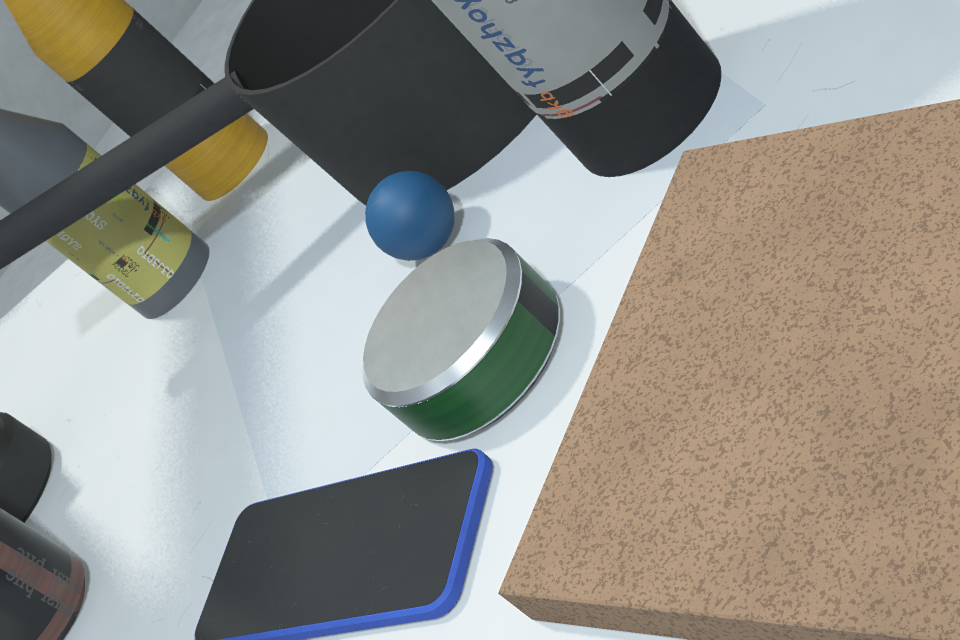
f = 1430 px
how far is the surface at 473,164 from the ball at pixel 409,215 in real life
[m] Answer in JSON.
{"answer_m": 0.063}
Say whether the phone at pixel 350,553 is located less than 1 meter from the camera that shot this. Answer in JSON.
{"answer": true}
Work out how far the can at pixel 461,339 is from the camera's viewpoint. [m] Answer in JSON.
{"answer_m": 0.568}
